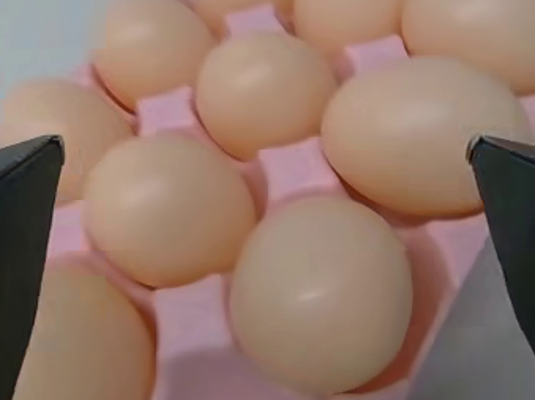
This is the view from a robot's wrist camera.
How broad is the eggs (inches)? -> 1.5in
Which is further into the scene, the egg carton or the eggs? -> the egg carton
